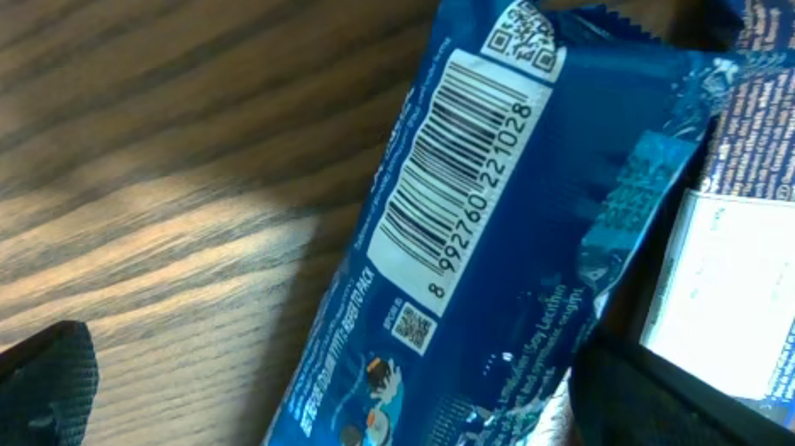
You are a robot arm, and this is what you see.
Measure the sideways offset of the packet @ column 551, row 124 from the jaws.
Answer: right 1.3 inches
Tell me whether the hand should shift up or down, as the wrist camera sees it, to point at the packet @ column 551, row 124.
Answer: up
